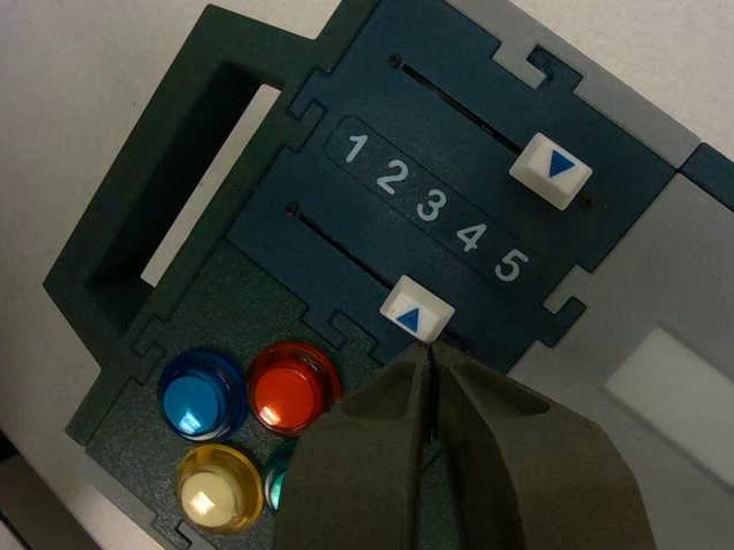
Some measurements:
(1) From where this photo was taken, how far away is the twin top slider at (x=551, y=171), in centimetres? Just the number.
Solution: 12.3
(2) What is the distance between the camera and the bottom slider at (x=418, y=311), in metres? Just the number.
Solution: 0.143
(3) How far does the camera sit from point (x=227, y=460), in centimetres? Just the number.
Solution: 16.9
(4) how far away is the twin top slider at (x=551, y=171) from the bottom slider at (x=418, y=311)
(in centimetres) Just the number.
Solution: 5.3
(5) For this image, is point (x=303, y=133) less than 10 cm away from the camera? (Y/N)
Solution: N
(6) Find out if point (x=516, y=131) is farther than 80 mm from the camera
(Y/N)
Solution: Y
